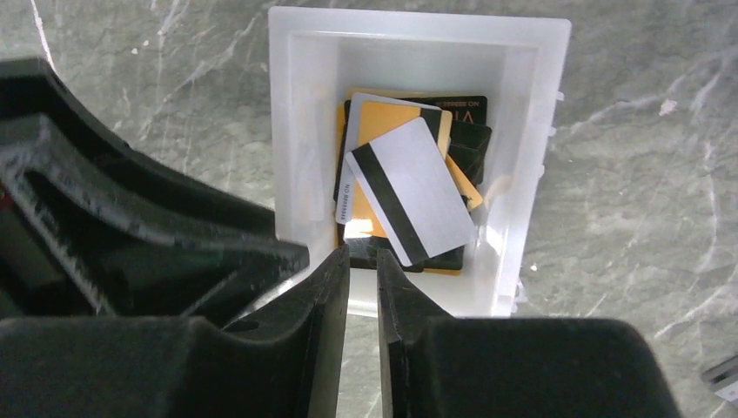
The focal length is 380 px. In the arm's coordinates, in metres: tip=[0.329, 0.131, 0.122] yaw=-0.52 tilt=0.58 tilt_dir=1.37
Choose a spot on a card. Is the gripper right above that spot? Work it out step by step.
Card: at (416, 202)
Spot straight below the gripper: (395, 193)
Offset right in the picture ~ 0.012 m
Offset up in the picture ~ -0.006 m
Picture right, in the arm's axes = (cos(yaw), sin(yaw)) = (cos(-0.52), sin(-0.52)) = (0.868, -0.497)
Picture up, in the arm's axes = (-sin(yaw), cos(yaw)) = (0.497, 0.868)
Move = offset right * picture right + offset up * picture up = 0.012 * (0.868, -0.497) + (-0.006) * (0.497, 0.868) = (0.007, -0.011) m
Target = tip + move = (0.329, 0.131) + (0.007, -0.011) = (0.336, 0.120) m
Length of the move = sqrt(0.007**2 + (-0.011)**2) = 0.013 m
Lined up (within 0.02 m)? 0.013 < 0.02, so yes
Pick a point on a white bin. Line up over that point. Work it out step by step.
White bin: at (490, 56)
Spot straight below the gripper: (395, 193)
Offset right in the picture ~ 0.051 m
Offset up in the picture ~ 0.079 m
Picture right, in the arm's axes = (cos(yaw), sin(yaw)) = (cos(-0.52), sin(-0.52)) = (0.868, -0.497)
Picture up, in the arm's axes = (-sin(yaw), cos(yaw)) = (0.497, 0.868)
Move = offset right * picture right + offset up * picture up = 0.051 * (0.868, -0.497) + 0.079 * (0.497, 0.868) = (0.084, 0.043) m
Target = tip + move = (0.329, 0.131) + (0.084, 0.043) = (0.413, 0.174) m
Length of the move = sqrt(0.084**2 + 0.043**2) = 0.094 m
Lined up already (within 0.02 m)? 0.094 >= 0.02, so no
